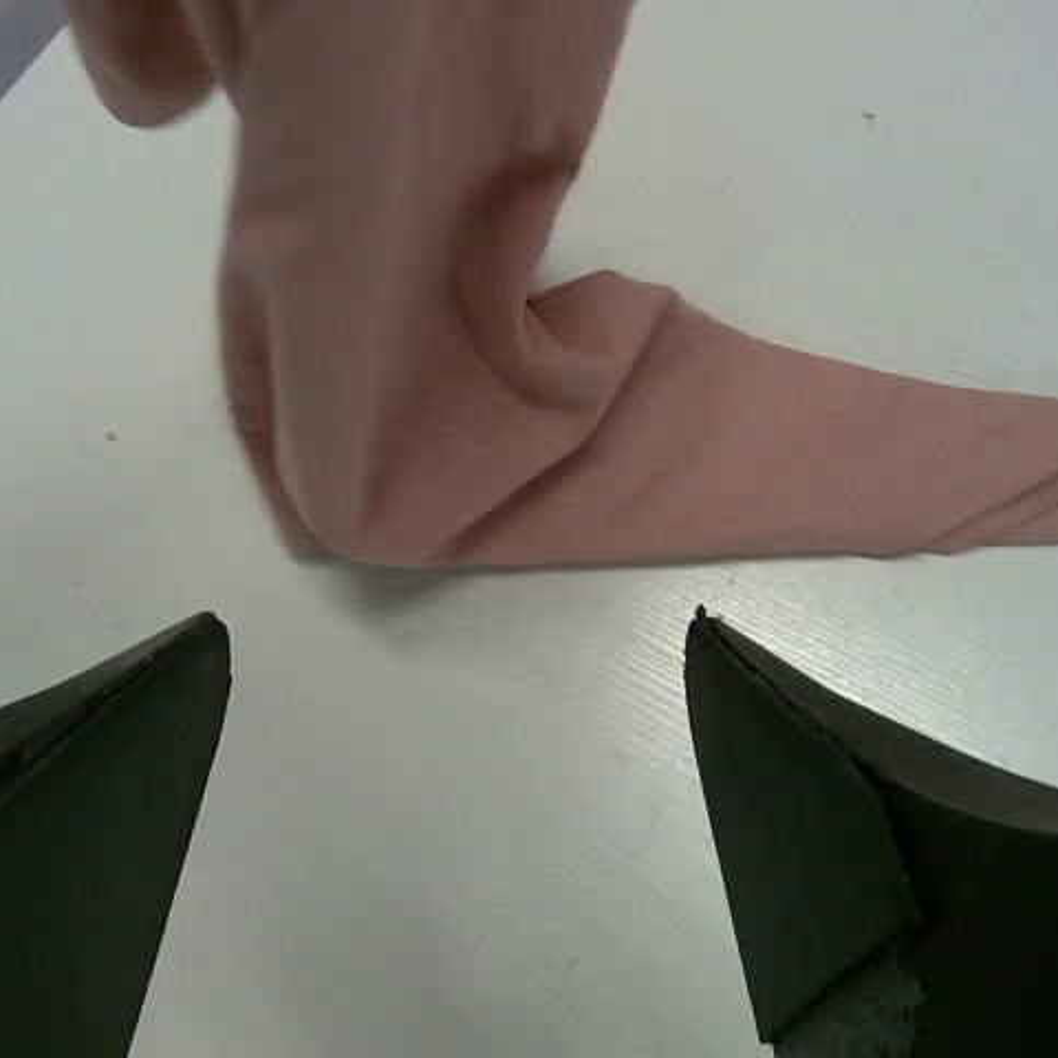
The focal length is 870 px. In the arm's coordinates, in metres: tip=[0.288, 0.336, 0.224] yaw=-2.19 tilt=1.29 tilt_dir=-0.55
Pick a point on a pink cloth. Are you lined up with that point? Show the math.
Pink cloth: pixel (439, 188)
Spot straight below the gripper: (594, 784)
Error right in the image ≈ -0.021 m
Error up in the image ≈ 0.146 m
Image right, in the arm's axes = (cos(yaw), sin(yaw)) = (cos(-2.19), sin(-2.19)) = (-0.580, -0.814)
Image up, in the arm's axes = (-sin(yaw), cos(yaw)) = (0.814, -0.580)
Move = error right × image right + error up × image up = -0.021 × (-0.580, -0.814) + 0.146 × (0.814, -0.580) = (0.131, -0.068) m
New position = tip + move = (0.288, 0.336) + (0.131, -0.068) = (0.419, 0.268) m
Distance to move = √(0.131² + (-0.068)²) = 0.148 m
Lined up (within 0.02 m)? 0.148 ≥ 0.02, so no
